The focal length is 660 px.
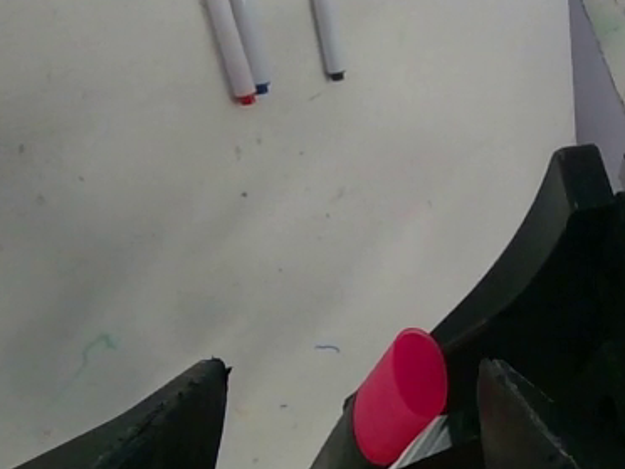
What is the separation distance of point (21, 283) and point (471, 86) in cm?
35.4

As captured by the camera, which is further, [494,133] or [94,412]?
[494,133]

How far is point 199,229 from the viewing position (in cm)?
30.3

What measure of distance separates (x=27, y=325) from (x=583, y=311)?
193mm

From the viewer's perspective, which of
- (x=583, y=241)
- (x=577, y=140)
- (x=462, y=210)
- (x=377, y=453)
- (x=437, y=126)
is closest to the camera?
(x=583, y=241)

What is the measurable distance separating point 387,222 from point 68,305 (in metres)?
0.22

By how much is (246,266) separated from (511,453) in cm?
23.3

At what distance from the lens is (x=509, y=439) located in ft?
0.35

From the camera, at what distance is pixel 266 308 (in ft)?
1.12

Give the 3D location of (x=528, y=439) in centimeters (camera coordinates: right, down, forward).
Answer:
(3.3, 3.1, 9.6)

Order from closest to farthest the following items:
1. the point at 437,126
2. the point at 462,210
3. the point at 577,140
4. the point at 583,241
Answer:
the point at 583,241, the point at 437,126, the point at 462,210, the point at 577,140

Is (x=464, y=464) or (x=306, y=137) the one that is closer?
(x=464, y=464)

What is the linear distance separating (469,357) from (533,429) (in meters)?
0.09

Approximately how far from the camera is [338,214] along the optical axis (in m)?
0.38

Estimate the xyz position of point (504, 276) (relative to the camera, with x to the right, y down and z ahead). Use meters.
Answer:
(0.051, 0.011, 0.168)

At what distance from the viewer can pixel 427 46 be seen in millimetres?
433

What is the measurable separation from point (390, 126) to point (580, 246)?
27.5 centimetres

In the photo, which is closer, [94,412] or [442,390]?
[442,390]

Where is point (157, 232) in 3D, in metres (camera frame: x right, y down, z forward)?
(-0.065, -0.001, 0.286)

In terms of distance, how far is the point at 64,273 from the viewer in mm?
256

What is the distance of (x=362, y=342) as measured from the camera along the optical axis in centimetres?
41.4

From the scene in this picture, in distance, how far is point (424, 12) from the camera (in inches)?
16.80

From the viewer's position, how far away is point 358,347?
0.41 m
